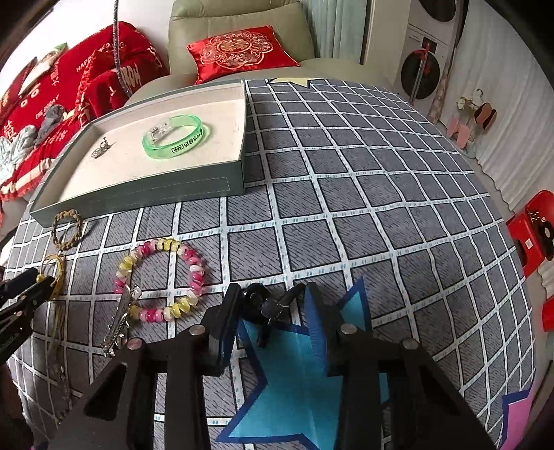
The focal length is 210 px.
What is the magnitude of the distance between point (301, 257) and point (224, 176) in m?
0.080

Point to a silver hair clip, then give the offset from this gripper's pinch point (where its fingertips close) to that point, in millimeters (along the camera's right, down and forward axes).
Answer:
(119, 318), offset (-101, 18, -22)

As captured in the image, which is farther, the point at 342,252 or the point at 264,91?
the point at 264,91

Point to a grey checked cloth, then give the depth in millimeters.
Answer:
(364, 208), 164 millimeters

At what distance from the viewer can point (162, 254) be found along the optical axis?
0.472 ft

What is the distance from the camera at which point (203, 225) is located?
6.15 inches

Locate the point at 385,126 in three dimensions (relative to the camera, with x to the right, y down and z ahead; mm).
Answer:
(163, -158, 244)

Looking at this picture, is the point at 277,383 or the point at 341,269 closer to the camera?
the point at 277,383

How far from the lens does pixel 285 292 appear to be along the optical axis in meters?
0.120

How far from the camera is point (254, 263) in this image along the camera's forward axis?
140 mm

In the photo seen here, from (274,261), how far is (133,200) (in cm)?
13.2

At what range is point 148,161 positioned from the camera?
19.9cm

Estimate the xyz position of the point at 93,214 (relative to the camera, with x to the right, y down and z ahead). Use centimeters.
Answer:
(-18.1, -2.3, 16.1)

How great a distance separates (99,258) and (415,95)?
1757 millimetres

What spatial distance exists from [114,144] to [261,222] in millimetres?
271

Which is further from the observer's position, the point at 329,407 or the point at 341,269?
the point at 341,269

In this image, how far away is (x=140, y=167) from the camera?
7.66 inches

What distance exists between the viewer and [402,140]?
0.224 metres

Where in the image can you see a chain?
(59,363)

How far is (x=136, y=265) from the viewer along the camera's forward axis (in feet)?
0.454
